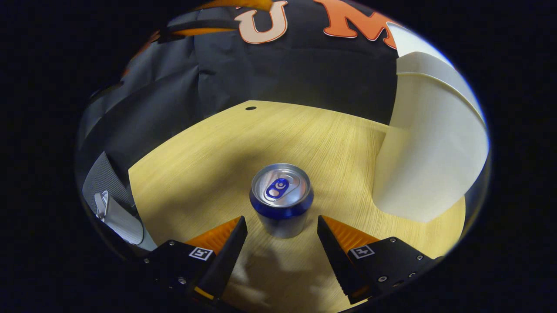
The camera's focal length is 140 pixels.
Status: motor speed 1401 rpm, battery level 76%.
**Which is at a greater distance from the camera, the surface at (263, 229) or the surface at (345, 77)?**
the surface at (345, 77)

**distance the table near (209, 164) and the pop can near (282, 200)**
25.0 cm

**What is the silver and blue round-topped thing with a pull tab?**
It is a drink can.

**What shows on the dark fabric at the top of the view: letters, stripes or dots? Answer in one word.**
Letters

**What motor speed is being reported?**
1401 rpm

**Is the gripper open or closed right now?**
The gripper is open.

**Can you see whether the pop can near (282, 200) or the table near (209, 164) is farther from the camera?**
the table

